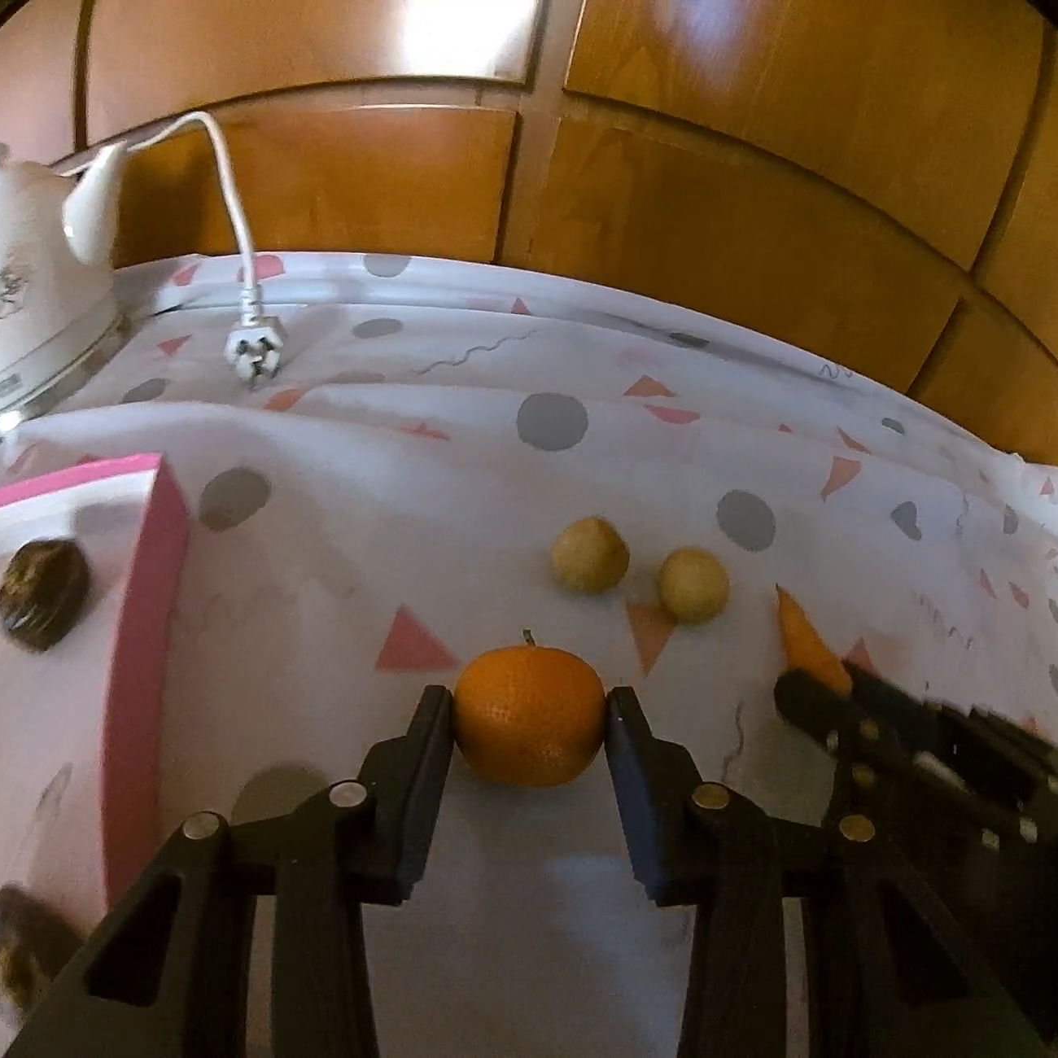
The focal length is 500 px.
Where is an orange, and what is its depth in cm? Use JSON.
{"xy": [528, 706], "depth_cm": 10.5}
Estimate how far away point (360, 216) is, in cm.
27.1
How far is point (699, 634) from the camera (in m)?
0.173
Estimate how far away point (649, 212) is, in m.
0.269
